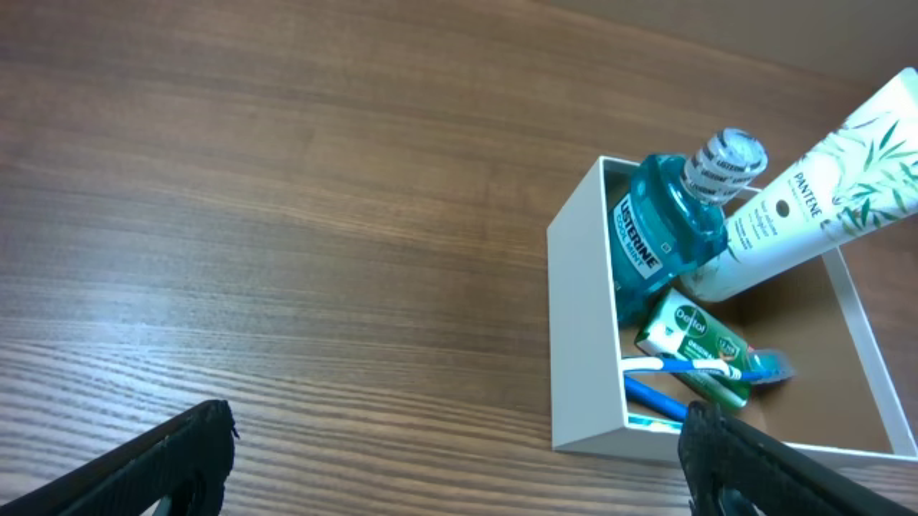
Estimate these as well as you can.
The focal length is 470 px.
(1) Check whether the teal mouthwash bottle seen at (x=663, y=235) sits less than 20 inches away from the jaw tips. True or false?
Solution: true
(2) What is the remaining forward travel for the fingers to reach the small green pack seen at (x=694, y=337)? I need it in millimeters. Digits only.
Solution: 226
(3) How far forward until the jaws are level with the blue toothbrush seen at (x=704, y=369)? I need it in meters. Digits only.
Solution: 0.200
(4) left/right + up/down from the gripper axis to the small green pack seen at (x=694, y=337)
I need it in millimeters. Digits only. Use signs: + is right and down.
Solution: [183, 140]
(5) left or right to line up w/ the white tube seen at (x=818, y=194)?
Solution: right
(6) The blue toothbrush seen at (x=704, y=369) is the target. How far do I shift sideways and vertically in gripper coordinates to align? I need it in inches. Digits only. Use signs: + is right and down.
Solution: [7.1, 5.9]
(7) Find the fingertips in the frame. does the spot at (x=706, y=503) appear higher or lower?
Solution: lower
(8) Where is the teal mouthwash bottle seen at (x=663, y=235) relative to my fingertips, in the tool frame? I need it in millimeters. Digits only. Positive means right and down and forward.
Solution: [127, 42, 195]
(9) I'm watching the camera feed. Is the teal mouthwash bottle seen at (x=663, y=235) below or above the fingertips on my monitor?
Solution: above
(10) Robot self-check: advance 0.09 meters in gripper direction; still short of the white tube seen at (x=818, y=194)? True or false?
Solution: true
